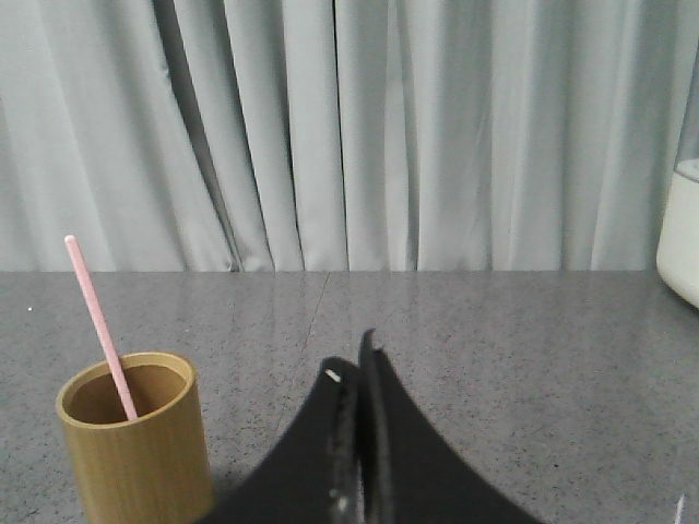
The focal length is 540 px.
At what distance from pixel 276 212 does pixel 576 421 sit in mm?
506

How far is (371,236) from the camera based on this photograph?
828 mm

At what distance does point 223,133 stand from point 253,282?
224 mm

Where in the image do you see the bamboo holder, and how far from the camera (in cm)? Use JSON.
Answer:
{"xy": [138, 448], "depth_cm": 30.8}

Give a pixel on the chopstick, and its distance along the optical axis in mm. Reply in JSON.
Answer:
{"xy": [99, 326], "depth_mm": 358}

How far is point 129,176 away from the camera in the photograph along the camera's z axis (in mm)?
823

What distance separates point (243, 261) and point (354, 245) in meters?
0.182

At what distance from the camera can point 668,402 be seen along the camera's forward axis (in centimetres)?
50.7

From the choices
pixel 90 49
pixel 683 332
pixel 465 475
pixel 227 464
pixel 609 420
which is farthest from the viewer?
pixel 90 49

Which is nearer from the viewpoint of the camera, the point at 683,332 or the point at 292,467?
the point at 292,467

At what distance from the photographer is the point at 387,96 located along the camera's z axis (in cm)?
77.2

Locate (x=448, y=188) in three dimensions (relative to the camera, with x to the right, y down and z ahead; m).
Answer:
(0.150, -0.090, 0.791)

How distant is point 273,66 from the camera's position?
30.04 inches

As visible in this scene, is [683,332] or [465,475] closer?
[465,475]

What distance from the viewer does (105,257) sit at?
885mm

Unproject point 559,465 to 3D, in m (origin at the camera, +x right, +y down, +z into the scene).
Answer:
(0.172, 0.174, 0.437)

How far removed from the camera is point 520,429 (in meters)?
0.479

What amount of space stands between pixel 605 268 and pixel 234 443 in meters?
0.603

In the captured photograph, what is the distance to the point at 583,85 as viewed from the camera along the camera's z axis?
0.728 metres
